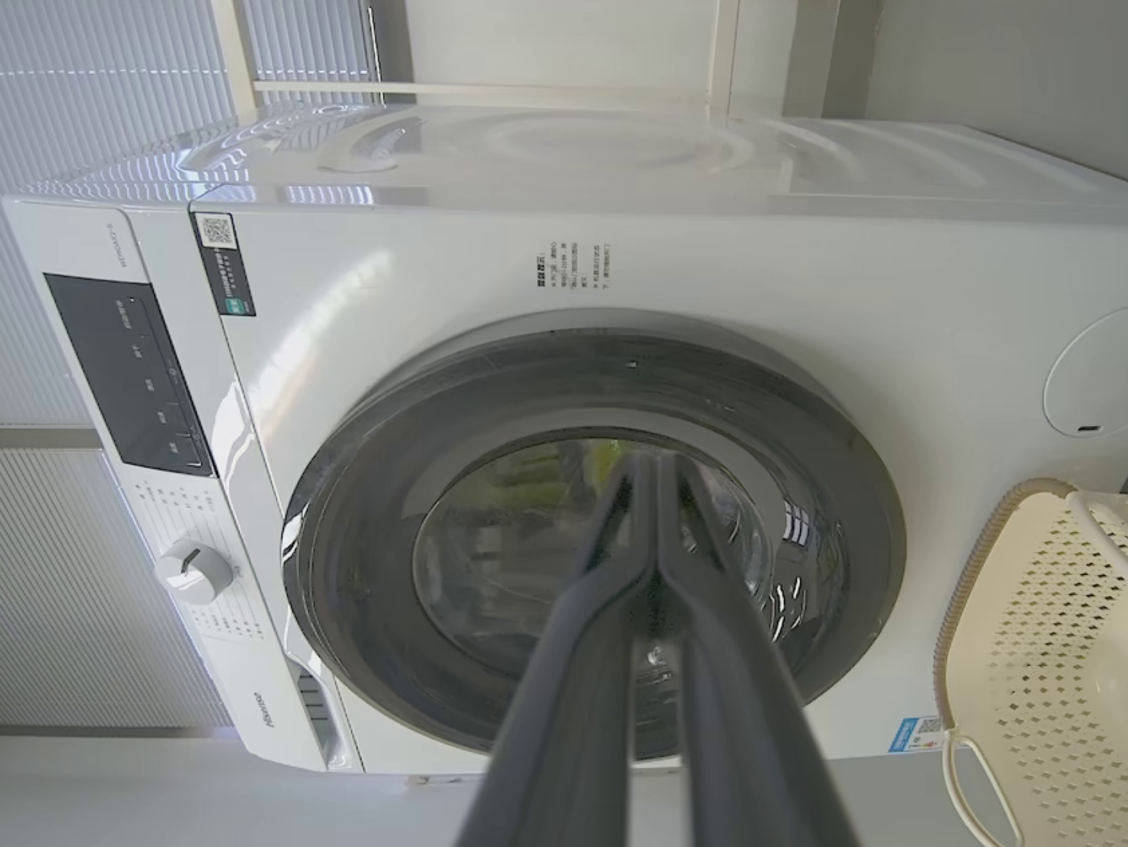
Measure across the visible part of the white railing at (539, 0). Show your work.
Physical span ≈ 74.1 cm
Edge pixels: (210, 0), (740, 0)
Span in pixels = 740 − 210 = 530 px
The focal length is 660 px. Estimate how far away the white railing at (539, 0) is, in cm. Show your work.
Distance from the camera = focal length × physical span / span in pixels = 660 × 74.1 / 530 = 92.3 cm
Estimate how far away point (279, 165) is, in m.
0.443
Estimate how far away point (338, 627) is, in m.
0.482
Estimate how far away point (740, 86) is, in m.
1.031
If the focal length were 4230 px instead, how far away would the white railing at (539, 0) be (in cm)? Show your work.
Distance from the camera = focal length × physical span / span in pixels = 4230 × 74.1 / 530 = 591.4 cm
